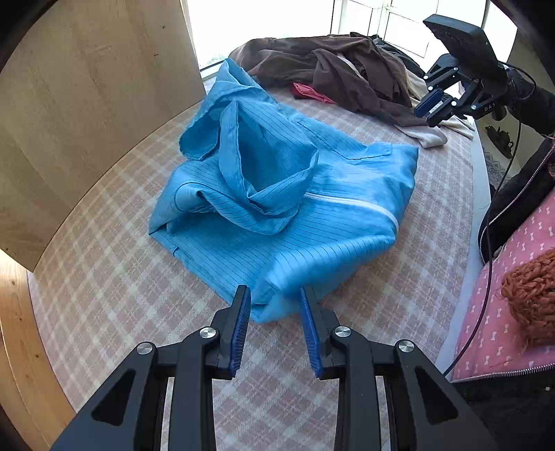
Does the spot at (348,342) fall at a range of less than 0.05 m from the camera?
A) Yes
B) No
B

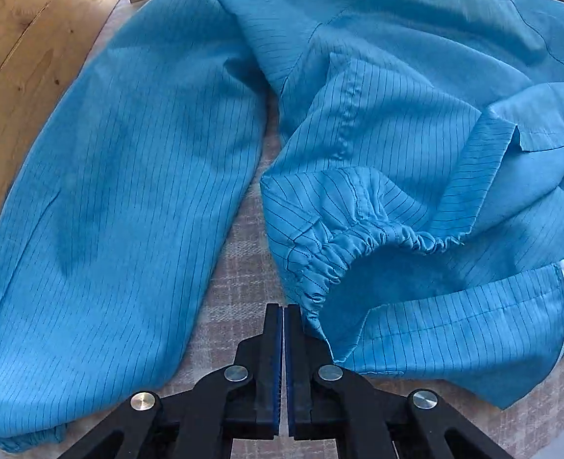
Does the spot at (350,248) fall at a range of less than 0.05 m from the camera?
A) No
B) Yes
A

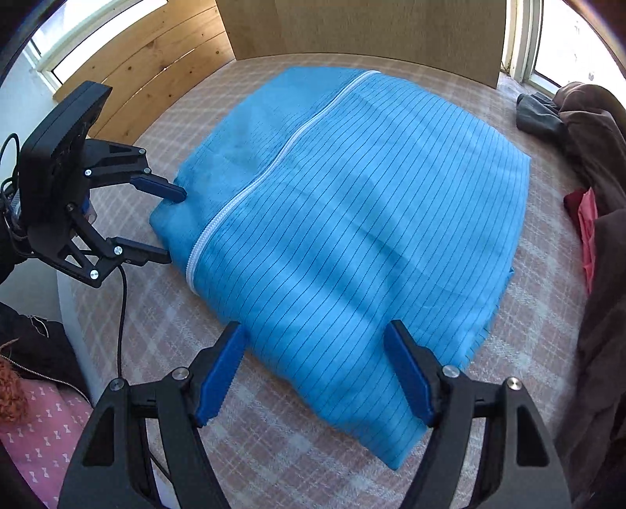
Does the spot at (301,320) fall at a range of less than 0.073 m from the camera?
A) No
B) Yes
A

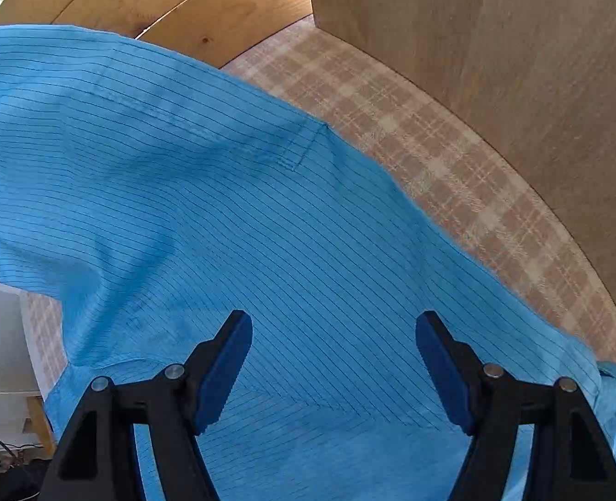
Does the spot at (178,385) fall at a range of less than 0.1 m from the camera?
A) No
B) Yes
B

